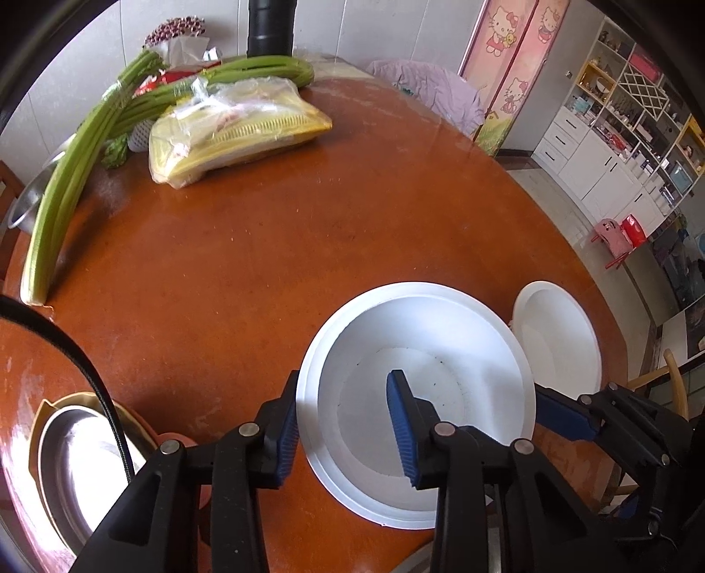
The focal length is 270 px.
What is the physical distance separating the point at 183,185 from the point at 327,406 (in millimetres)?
268

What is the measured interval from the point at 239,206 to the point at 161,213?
0.295 ft

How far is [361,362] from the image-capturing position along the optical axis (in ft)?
0.469

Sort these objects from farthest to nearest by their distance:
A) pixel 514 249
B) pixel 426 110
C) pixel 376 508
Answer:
pixel 426 110, pixel 514 249, pixel 376 508

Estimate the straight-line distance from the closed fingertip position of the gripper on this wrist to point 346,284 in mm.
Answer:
91

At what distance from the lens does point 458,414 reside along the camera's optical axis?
0.443 feet

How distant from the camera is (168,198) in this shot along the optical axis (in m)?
0.224

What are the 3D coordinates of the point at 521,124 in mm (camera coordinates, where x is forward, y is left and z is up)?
(1572, -1488, 1590)

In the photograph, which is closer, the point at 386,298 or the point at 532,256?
the point at 386,298

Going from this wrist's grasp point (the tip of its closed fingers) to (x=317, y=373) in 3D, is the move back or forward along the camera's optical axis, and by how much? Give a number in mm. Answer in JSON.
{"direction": "back", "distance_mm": 30}

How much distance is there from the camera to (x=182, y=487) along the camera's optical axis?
0.174 feet

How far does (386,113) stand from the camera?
1.201 feet

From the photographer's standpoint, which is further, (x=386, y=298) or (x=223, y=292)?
(x=223, y=292)

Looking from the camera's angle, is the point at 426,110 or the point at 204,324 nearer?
the point at 204,324

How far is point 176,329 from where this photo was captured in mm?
169

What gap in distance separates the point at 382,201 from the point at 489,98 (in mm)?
1824

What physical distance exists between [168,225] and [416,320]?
0.779 feet

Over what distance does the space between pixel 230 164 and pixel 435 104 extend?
3.714 feet

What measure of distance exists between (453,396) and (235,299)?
160 millimetres

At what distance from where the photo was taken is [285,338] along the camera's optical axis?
179 mm

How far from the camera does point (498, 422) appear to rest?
111 mm

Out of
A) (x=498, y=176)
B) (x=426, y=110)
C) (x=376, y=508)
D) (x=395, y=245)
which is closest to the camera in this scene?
(x=376, y=508)

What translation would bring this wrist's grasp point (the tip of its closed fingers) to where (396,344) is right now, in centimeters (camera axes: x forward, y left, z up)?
(1.7, -2.6, 1.5)

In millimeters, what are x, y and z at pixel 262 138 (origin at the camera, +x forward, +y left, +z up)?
(229, 89, 175)

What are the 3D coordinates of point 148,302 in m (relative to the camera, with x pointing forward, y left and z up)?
(0.174, 0.162, 0.005)

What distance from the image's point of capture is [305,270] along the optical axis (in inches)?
8.09

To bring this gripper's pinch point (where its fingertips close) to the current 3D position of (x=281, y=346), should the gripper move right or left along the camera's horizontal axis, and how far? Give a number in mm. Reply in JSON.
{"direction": "left", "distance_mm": 46}
